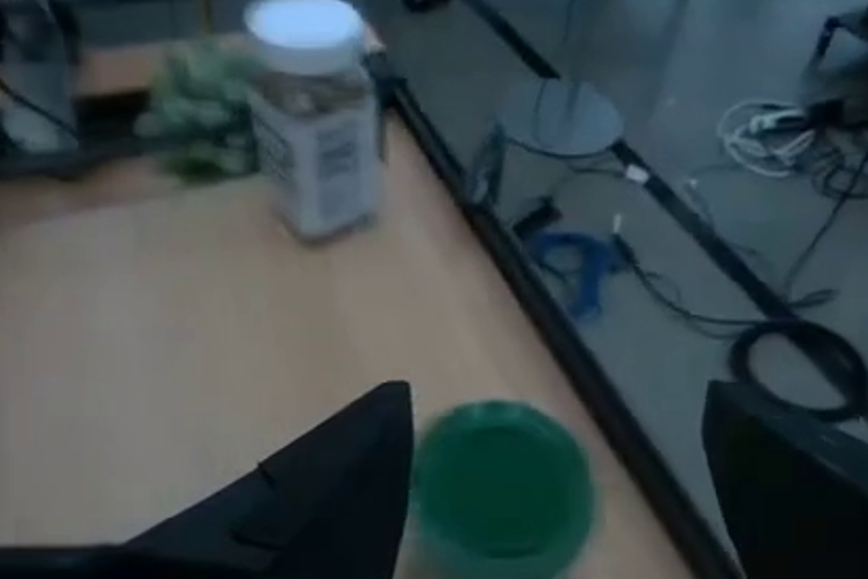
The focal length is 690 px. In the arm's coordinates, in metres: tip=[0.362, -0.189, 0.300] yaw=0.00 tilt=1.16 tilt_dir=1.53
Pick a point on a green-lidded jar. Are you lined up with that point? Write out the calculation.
Green-lidded jar: at (503, 493)
Going straight down, the gripper lands at: (520, 537)
Gap right in the image: about -0.004 m
Gap up in the image: about 0.009 m
Image right, in the arm's axes = (cos(yaw), sin(yaw)) = (cos(0.00), sin(0.00)) = (1.000, 0.000)
Image up, in the arm's axes = (-sin(yaw), cos(yaw)) = (0.000, 1.000)
Move = gap right * image right + gap up * image up = -0.004 * (1.000, 0.000) + 0.009 * (0.000, 1.000) = (-0.004, 0.009) m
Goal = tip + move = (0.362, -0.189) + (-0.004, 0.009) = (0.358, -0.180) m
Length of the move = sqrt((-0.004)^2 + 0.009^2) = 0.010 m
Lined up (within 0.02 m)? 0.010 < 0.02, so yes
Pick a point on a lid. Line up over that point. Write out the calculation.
Lid: at (307, 28)
Going straight down, the gripper lands at: (520, 537)
Gap right in the image: about -0.082 m
Gap up in the image: about 0.199 m
Image right, in the arm's axes = (cos(yaw), sin(yaw)) = (cos(0.00), sin(0.00)) = (1.000, 0.000)
Image up, in the arm's axes = (-sin(yaw), cos(yaw)) = (0.000, 1.000)
Move = gap right * image right + gap up * image up = -0.082 * (1.000, 0.000) + 0.199 * (0.000, 1.000) = (-0.082, 0.199) m
Goal = tip + move = (0.362, -0.189) + (-0.082, 0.199) = (0.280, 0.010) m
Length of the move = sqrt((-0.082)^2 + 0.199^2) = 0.215 m
Already lined up (within 0.02 m)? 0.215 >= 0.02, so no
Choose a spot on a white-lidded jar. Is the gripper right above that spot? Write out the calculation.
White-lidded jar: at (311, 89)
Going straight down, the gripper lands at: (520, 537)
Gap right in the image: about -0.079 m
Gap up in the image: about 0.188 m
Image right, in the arm's axes = (cos(yaw), sin(yaw)) = (cos(0.00), sin(0.00)) = (1.000, 0.000)
Image up, in the arm's axes = (-sin(yaw), cos(yaw)) = (0.000, 1.000)
Move = gap right * image right + gap up * image up = -0.079 * (1.000, 0.000) + 0.188 * (0.000, 1.000) = (-0.079, 0.188) m
Goal = tip + move = (0.362, -0.189) + (-0.079, 0.188) = (0.283, -0.001) m
Length of the move = sqrt((-0.079)^2 + 0.188^2) = 0.204 m
Lined up (within 0.02 m)? 0.204 >= 0.02, so no
